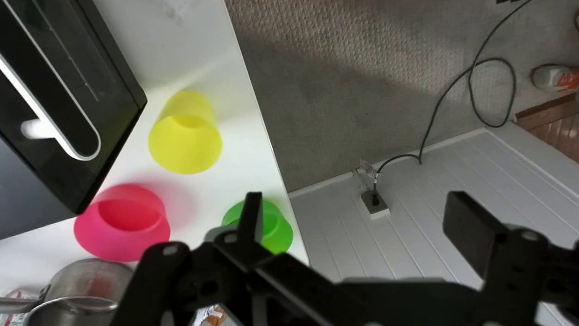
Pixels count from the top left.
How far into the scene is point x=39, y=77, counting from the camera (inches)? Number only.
7.5
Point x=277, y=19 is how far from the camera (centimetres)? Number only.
110.2
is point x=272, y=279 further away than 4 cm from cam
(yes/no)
yes
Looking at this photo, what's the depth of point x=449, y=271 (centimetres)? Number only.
109.6
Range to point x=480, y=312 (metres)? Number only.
0.073
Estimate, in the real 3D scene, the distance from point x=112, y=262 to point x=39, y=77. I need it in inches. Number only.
16.7
